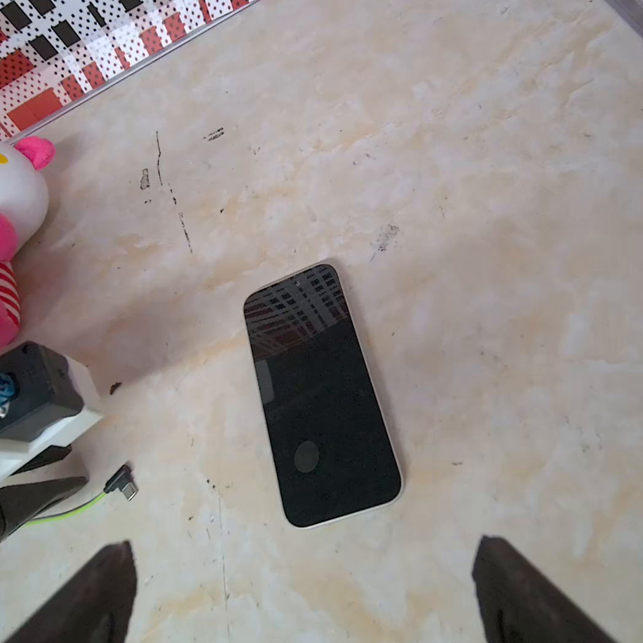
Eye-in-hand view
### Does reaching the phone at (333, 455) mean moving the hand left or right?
Right.

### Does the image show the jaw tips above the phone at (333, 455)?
No.

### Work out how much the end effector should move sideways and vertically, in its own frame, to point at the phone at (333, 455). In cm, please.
Right: 1.9 centimeters, down: 7.6 centimeters.

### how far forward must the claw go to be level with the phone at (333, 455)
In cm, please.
12.8 centimeters.

